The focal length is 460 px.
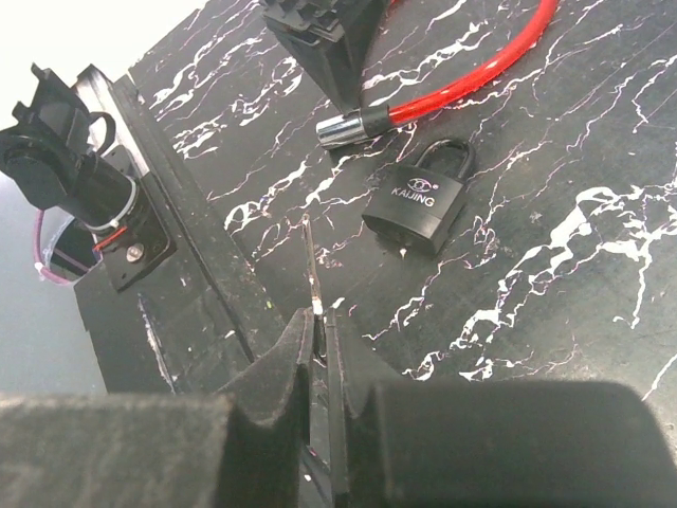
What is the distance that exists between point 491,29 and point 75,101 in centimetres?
35.8

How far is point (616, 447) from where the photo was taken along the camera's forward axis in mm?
35

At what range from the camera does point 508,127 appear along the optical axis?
0.33 m

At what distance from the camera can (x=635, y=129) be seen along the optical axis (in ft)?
0.97

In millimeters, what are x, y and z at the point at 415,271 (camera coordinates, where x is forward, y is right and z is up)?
(310, 51, -12)

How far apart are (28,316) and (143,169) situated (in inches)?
7.53

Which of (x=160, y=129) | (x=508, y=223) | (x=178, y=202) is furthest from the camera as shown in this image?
(x=160, y=129)

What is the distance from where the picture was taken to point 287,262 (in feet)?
1.17

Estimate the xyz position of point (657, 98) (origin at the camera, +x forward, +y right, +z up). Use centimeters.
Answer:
(29.9, 20.6, 10.0)

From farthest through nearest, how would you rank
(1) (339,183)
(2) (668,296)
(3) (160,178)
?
(3) (160,178), (1) (339,183), (2) (668,296)

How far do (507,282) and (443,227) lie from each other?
0.169ft

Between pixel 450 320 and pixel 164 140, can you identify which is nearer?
pixel 450 320

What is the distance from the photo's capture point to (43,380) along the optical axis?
40.2 centimetres

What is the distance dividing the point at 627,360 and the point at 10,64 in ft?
1.47

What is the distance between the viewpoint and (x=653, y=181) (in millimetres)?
276

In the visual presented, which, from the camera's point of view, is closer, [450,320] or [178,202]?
[450,320]

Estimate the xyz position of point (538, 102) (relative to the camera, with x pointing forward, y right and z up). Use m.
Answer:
(0.333, 0.144, 0.109)

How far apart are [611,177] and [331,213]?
191 mm

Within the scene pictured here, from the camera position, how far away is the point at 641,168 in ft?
0.93

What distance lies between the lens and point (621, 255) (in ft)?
0.86

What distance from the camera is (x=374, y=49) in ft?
1.42

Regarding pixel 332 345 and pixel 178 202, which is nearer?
pixel 332 345

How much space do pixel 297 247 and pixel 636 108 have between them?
25.0 cm
